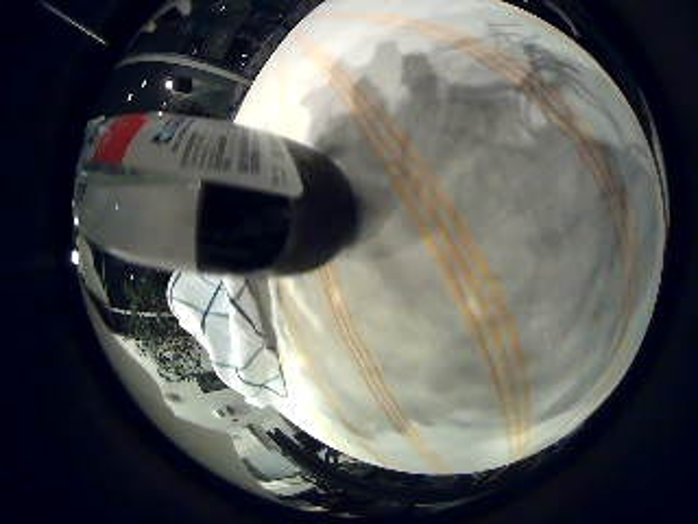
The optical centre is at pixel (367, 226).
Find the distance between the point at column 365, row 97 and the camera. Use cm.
Roughly 8.3 centimeters.
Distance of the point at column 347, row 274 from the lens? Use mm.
Estimated at 78 millimeters.
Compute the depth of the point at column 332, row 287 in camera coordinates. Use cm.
8.3 centimeters from the camera.
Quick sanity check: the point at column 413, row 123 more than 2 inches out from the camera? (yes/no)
yes
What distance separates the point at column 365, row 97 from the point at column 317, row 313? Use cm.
Roughly 13.2 centimeters in a straight line.
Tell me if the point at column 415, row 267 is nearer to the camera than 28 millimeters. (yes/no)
no
